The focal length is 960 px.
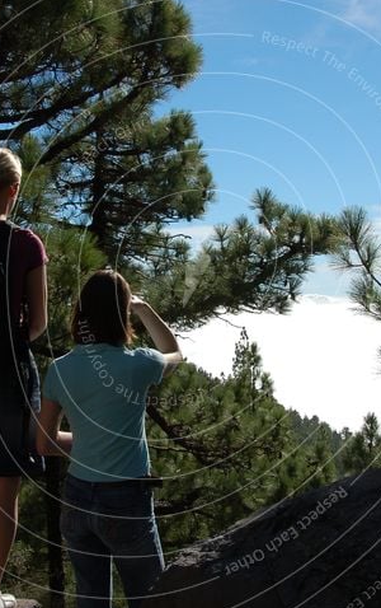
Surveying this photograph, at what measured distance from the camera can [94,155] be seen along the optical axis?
9.94m

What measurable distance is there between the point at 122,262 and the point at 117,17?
256cm

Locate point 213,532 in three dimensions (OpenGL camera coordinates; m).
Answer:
(0.27, -2.63, -11.11)

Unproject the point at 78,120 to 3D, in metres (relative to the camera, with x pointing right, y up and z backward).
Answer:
(-1.12, 1.83, -9.63)

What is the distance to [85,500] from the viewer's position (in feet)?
11.9

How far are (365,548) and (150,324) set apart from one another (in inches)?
48.3

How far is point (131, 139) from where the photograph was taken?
1012 cm

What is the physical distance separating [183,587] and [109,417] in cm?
71

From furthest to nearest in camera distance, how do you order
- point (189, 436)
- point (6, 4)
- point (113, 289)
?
point (189, 436) → point (6, 4) → point (113, 289)

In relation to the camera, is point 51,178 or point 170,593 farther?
point 51,178

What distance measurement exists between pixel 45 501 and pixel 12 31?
561 centimetres

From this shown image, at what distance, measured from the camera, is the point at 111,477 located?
11.8 ft

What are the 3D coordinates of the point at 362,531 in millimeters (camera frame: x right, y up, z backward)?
(671, -883, -3753)

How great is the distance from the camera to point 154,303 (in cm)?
1026

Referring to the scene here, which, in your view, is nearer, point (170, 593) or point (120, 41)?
point (170, 593)

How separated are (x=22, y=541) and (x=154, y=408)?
2.58 m

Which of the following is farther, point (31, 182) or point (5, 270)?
point (31, 182)

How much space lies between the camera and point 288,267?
10.7 m

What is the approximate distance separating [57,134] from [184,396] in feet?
11.7

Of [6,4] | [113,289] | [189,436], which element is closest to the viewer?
[113,289]

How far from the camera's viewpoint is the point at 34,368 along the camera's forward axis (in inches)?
162

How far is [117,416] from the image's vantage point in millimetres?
3632

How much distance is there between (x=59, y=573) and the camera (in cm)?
1053
